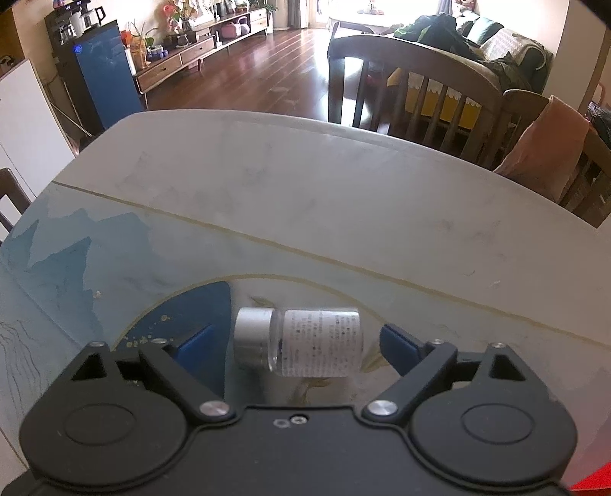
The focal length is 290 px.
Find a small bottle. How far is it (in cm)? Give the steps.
Position in the image: (289, 343)
Opposite edges: (233, 341), (362, 343)
Size in the image = √((362 - 233)² + (343 - 341)²) = 129 px
Real size ≈ 6.8 cm
Depth = focal length × real size / size in the image = 290 × 6.8 / 129 = 15.3 cm
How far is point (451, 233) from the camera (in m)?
0.227
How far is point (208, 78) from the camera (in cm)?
226.6
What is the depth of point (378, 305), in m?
0.194
